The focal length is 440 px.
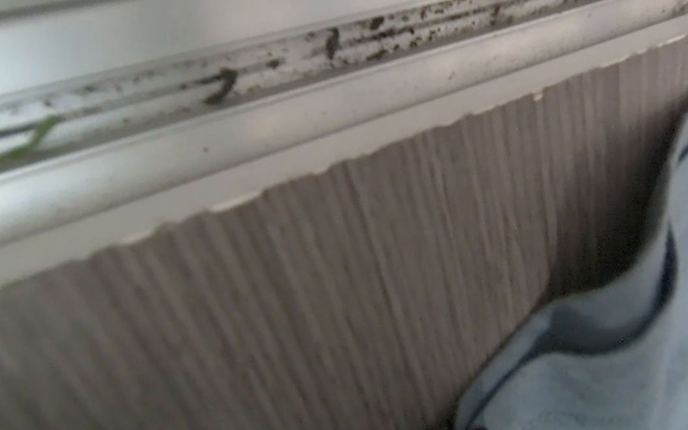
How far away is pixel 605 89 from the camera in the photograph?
8.4 centimetres

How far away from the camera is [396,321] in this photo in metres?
0.08

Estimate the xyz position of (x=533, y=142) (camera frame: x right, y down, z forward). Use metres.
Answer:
(0.038, -0.014, 0.082)

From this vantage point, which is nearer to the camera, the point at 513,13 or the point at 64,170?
the point at 64,170

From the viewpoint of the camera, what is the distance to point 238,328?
2.90 inches

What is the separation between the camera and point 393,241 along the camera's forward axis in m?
0.08

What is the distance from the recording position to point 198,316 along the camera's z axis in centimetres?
7.1

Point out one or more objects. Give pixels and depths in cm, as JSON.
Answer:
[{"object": "aluminium rail", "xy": [287, 37], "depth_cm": 8.3}]

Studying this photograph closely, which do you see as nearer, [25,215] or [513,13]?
[25,215]

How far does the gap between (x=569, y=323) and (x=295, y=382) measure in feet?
0.21

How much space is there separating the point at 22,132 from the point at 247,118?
0.106 ft

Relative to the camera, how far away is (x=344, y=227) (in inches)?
2.94

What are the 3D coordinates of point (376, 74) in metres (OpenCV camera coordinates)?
(0.007, -0.027, 0.090)

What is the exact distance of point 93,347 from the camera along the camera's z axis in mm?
68

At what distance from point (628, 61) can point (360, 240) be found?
0.227 feet

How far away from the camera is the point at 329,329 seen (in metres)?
0.08

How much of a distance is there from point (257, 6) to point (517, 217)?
0.06 meters
